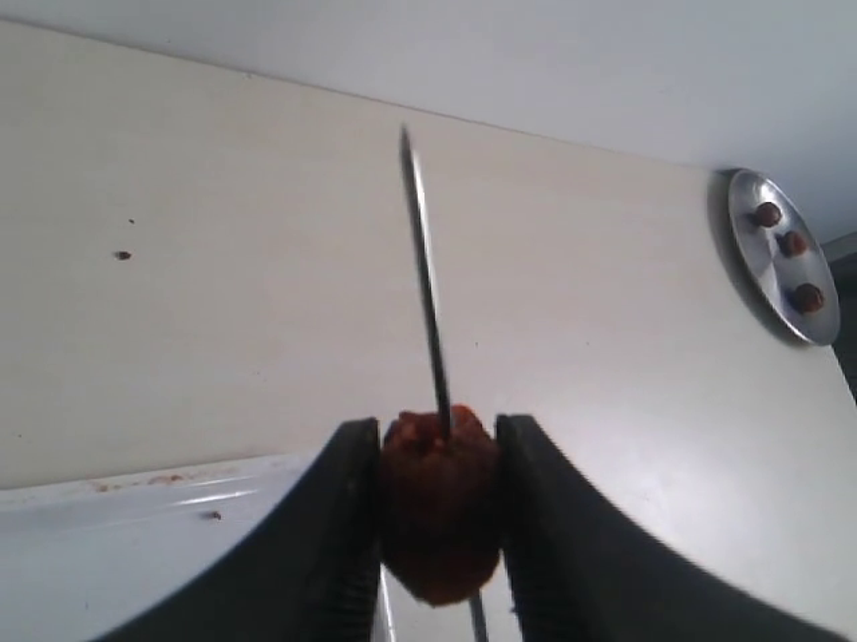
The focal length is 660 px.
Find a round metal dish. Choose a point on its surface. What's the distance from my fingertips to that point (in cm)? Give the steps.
Where the fingertips would meet: at (434, 466), depth ≈ 12.0 cm
Round metal dish: at (778, 273), depth ≈ 72.8 cm
Ahead = object depth - fingertip depth = 72.8 - 12.0 = 60.8 cm
Right of the fingertips ≈ 38.4 cm
Down from the fingertips ≈ -5.1 cm
Straight-line distance = √(ahead² + right² + down²) = √(60.8² + 38.4² + (-5.1)²) = 72.1 cm
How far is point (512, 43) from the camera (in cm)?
41.0
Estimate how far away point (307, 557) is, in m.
0.075
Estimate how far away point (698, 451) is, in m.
0.504
